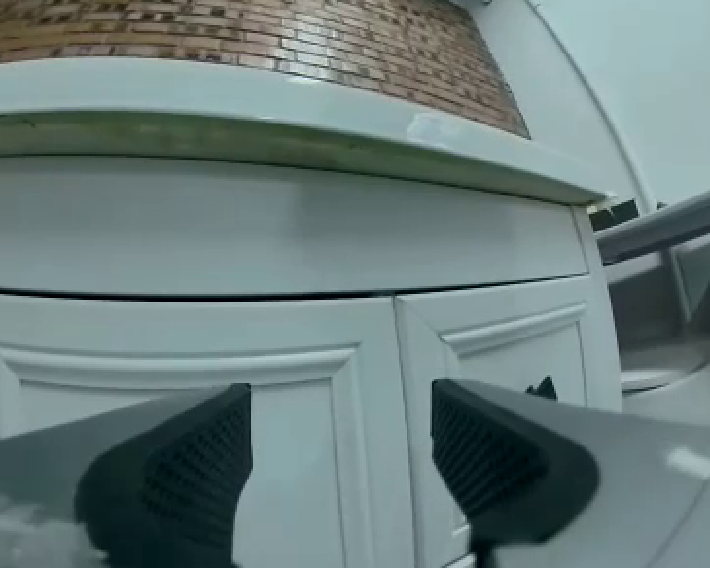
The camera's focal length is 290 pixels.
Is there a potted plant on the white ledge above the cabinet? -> No, there isn't one.
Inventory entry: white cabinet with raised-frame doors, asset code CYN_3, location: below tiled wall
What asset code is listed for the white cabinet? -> CYN_3
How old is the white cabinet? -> The photo can't show how old the cabinet is.
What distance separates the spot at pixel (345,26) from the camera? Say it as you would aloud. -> thirty-five inches
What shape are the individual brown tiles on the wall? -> Rectangular, like small bricks
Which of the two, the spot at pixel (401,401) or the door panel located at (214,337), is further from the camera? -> the spot at pixel (401,401)
